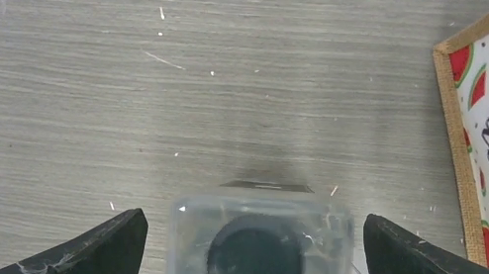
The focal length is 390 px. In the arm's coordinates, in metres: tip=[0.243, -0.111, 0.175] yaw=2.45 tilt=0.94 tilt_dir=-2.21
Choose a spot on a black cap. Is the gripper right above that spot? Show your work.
Black cap: at (255, 254)
Where the gripper would land: (253, 221)
Gap right in the picture ≈ 0.002 m
Gap up in the picture ≈ -0.010 m
Picture right, in the arm's axes = (cos(yaw), sin(yaw)) = (cos(2.45), sin(2.45)) = (-0.770, 0.638)
Picture up, in the arm's axes = (-sin(yaw), cos(yaw)) = (-0.638, -0.770)
Move = gap right · picture right + gap up · picture up = 0.002 · (-0.770, 0.638) + (-0.010) · (-0.638, -0.770) = (0.005, 0.009) m
Goal = tip + move = (0.243, -0.111) + (0.005, 0.009) = (0.248, -0.102) m
Length of the move = √(0.005² + 0.009²) = 0.010 m
Lined up (within 0.02 m)? 0.010 < 0.02, so yes
